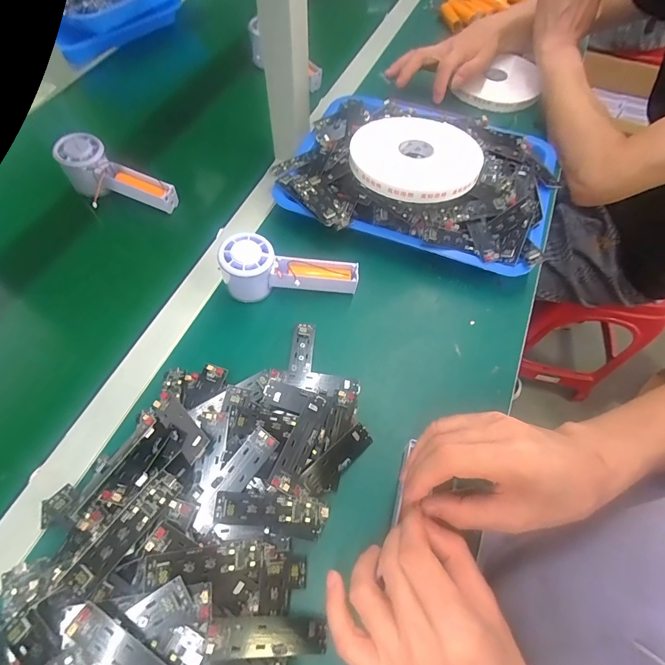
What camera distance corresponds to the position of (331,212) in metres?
0.447

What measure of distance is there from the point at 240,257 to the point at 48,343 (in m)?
2.297

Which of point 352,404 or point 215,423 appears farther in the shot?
point 352,404

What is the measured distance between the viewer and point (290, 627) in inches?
11.40

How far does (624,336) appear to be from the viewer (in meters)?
1.044

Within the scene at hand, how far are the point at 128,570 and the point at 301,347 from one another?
0.771ft

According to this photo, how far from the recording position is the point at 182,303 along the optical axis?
46.0cm

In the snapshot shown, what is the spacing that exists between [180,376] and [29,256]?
2.270 metres

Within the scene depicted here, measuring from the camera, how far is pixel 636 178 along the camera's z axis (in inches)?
19.55

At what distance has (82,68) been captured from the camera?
0.669 metres

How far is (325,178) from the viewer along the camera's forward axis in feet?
1.580

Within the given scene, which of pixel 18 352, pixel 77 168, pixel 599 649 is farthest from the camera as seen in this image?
pixel 18 352

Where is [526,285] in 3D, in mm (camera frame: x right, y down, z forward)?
(220, -53, 433)

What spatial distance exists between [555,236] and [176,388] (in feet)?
2.461

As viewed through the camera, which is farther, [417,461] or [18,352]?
[18,352]

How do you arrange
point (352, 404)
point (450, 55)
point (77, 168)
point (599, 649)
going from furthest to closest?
point (450, 55)
point (77, 168)
point (352, 404)
point (599, 649)

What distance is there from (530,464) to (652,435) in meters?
0.134

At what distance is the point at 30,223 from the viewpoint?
2.032 m

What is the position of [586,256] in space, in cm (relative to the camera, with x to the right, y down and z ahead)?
(48.6, -14.6, 73.0)

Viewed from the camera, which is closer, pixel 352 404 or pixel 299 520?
pixel 299 520

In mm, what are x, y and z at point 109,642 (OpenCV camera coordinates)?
(-144, 200, 245)

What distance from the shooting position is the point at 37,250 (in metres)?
2.045

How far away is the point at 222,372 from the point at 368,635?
23.8cm
